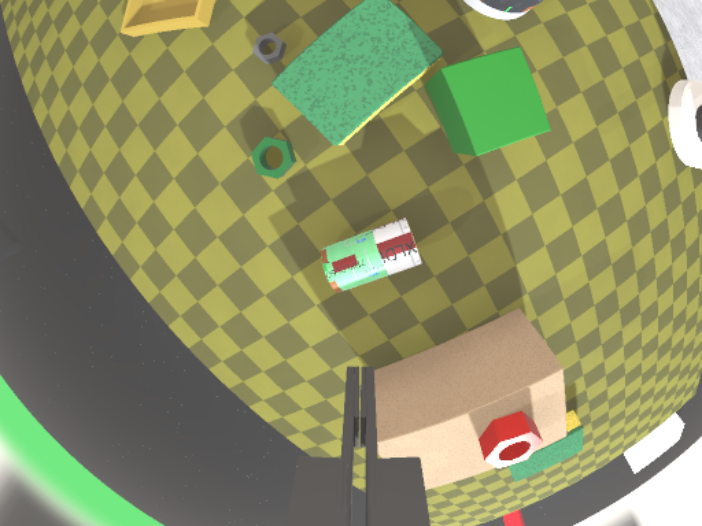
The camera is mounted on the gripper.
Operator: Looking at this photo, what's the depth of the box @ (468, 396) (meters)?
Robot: Roughly 0.190 m.
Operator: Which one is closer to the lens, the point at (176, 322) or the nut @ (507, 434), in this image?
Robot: The nut @ (507, 434) is closer to the camera.
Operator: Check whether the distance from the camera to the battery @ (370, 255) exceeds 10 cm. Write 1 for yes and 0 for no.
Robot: 1
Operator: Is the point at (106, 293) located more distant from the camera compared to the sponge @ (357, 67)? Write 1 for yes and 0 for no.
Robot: 1
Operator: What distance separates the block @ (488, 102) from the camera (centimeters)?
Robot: It's 13.8 cm away.
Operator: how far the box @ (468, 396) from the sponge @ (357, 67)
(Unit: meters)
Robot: Around 0.219 m.
